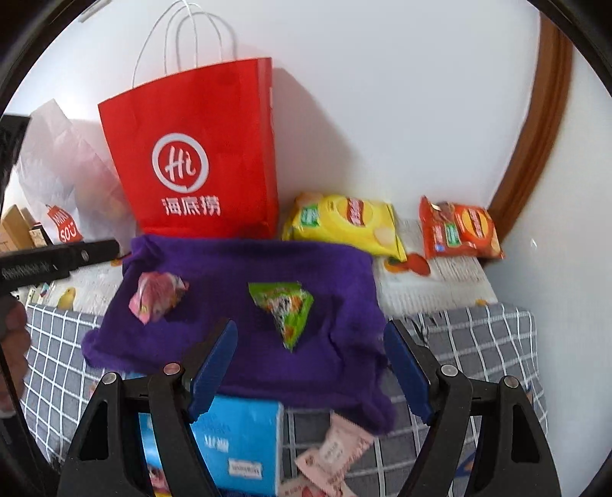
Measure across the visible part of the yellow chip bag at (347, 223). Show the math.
Physical span ≈ 16.7 cm
Edge pixels: (292, 213), (396, 232)
Span in pixels = √((396 − 292)² + (232 − 213)²) = 106 px
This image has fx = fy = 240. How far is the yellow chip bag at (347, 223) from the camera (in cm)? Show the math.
Distance from the camera = focal length × physical span / span in pixels = 240 × 16.7 / 106 = 37.8 cm
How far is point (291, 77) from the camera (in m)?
0.255
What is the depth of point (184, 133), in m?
0.214
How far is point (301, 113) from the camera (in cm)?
30.0
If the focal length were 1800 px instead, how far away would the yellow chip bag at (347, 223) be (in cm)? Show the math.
Distance from the camera = focal length × physical span / span in pixels = 1800 × 16.7 / 106 = 283.6 cm
